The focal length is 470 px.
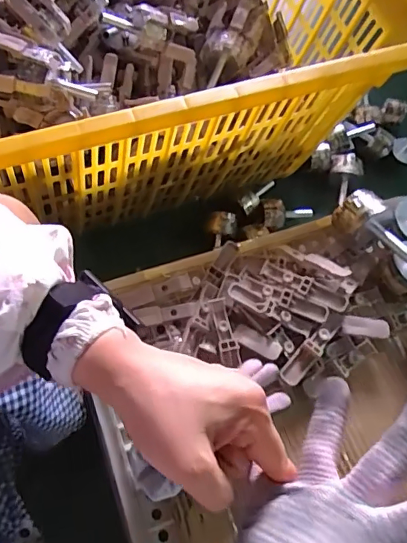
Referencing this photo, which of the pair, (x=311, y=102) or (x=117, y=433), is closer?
(x=117, y=433)

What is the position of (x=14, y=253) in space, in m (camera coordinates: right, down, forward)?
(-0.130, -0.012, 0.308)

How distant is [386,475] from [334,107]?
63.2cm

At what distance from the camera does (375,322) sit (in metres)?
0.585

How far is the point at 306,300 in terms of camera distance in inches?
22.61

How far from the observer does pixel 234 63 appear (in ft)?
2.686

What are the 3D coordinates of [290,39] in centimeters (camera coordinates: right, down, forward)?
(17.3, -47.5, 96.6)

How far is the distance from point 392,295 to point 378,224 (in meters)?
0.087

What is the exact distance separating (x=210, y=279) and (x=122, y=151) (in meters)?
0.214

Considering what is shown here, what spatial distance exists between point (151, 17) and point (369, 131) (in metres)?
0.544

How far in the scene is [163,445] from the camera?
0.892 ft

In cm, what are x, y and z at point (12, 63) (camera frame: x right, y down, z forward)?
(-29.5, -32.3, 66.9)

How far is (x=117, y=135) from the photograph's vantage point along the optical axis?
0.534m

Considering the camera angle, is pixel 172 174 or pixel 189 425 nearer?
pixel 189 425

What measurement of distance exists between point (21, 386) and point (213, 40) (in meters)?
0.652

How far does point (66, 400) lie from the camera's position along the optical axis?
1.641 ft

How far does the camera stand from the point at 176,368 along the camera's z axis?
0.985 feet

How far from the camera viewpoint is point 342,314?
1.891 feet

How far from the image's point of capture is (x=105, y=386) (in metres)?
0.288

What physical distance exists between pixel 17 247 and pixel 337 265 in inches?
16.17

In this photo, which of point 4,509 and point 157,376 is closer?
point 157,376

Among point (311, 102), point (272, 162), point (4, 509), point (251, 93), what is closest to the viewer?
point (4, 509)

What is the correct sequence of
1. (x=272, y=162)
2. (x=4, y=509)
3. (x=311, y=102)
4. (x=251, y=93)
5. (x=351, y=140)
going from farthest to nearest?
1. (x=351, y=140)
2. (x=272, y=162)
3. (x=311, y=102)
4. (x=251, y=93)
5. (x=4, y=509)
